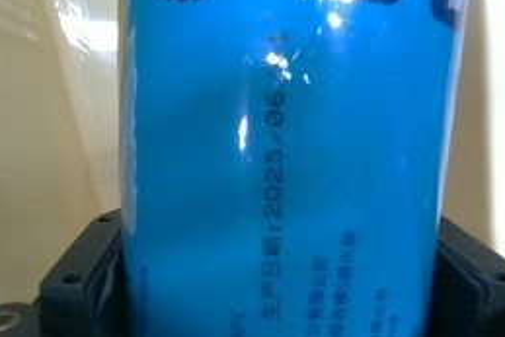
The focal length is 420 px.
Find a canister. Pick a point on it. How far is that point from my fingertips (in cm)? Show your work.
Where the fingertips would meet: pixel (258, 236), depth ~ 11.4 cm
Canister: pixel (277, 219), depth ~ 6.1 cm
Forward = object depth - fingertip depth = 6.1 - 11.4 = -5.3 cm
Right of the fingertips ~ -0.2 cm
Down from the fingertips ~ -0.6 cm
Straight-line distance = sqrt(forward**2 + right**2 + down**2) = sqrt((-5.3)**2 + (-0.2)**2 + (-0.6)**2) = 5.3 cm
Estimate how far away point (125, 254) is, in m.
0.075
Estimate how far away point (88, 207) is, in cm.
23.3
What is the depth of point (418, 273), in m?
0.070
